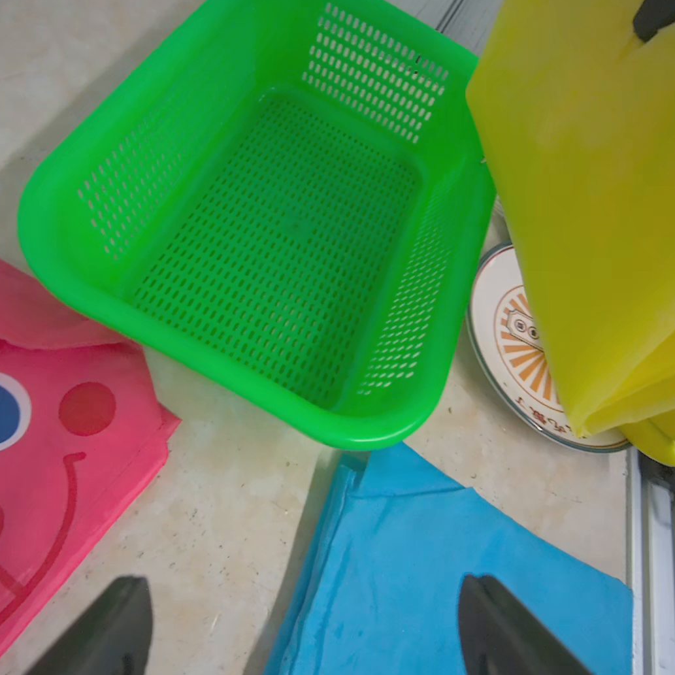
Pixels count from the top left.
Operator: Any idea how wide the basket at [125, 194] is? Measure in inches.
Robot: approx. 10.3 in
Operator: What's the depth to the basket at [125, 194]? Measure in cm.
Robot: approx. 30.7 cm
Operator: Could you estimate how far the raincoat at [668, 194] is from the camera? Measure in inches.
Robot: approx. 7.1 in
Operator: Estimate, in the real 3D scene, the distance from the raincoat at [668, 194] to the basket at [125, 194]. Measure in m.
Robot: approx. 0.302 m
